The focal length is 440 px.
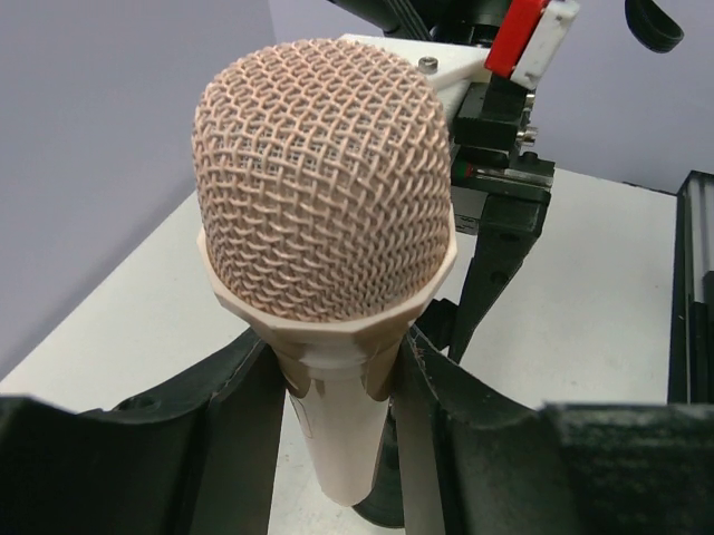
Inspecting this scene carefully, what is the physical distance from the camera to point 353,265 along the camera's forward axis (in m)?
0.069

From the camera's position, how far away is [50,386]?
507 mm

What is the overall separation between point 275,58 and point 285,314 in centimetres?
4.2

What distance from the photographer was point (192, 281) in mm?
597

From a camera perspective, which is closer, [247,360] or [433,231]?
[433,231]

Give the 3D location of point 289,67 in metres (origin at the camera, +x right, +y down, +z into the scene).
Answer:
(-0.011, -0.033, 0.070)

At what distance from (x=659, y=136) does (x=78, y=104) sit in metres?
0.800

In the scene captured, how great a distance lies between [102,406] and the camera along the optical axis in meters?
0.490

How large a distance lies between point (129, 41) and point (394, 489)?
59.7 cm

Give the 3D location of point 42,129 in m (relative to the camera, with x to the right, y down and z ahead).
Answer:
(-0.343, -0.157, 0.477)

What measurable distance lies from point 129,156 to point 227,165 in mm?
622

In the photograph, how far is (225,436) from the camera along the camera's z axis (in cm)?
7.6

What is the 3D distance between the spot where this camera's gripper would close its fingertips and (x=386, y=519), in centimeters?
33.3

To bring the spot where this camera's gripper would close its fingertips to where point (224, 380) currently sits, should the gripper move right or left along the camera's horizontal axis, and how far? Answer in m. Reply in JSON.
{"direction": "left", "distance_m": 0.021}

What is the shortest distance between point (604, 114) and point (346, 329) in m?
0.751

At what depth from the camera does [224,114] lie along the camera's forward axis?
65mm

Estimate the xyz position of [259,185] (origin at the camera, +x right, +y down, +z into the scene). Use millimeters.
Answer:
(-14, -13, 63)

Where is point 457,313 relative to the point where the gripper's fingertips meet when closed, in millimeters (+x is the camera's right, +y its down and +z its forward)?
(57, 4, 73)

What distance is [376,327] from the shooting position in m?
0.078

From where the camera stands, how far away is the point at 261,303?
0.244 feet

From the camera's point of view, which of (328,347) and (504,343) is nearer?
(328,347)

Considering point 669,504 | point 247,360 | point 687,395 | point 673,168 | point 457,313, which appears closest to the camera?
point 669,504

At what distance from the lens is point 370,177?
0.204ft

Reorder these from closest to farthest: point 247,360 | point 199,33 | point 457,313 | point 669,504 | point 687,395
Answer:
point 669,504 → point 247,360 → point 457,313 → point 687,395 → point 199,33

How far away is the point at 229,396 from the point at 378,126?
0.053 meters

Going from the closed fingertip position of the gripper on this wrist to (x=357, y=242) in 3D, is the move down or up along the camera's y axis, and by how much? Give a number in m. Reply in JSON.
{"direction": "up", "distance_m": 0.022}

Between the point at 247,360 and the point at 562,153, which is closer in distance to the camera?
the point at 247,360
